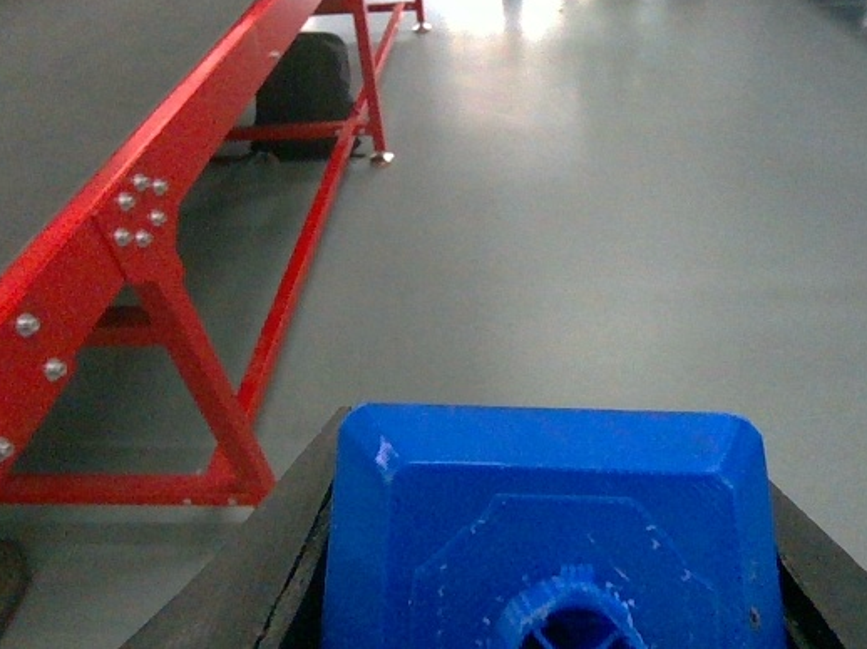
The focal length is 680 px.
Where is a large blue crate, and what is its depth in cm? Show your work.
Location: (494, 527)
Endpoints: (332, 526), (772, 526)
Size in pixels = 772 − 332 = 440 px
Real size ≈ 4.3 cm
Depth = focal length × real size ÷ size in pixels = 680 × 4.3 ÷ 440 = 6.6 cm
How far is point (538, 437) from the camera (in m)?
0.07
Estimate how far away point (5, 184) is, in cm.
73.3
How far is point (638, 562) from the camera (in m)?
0.06
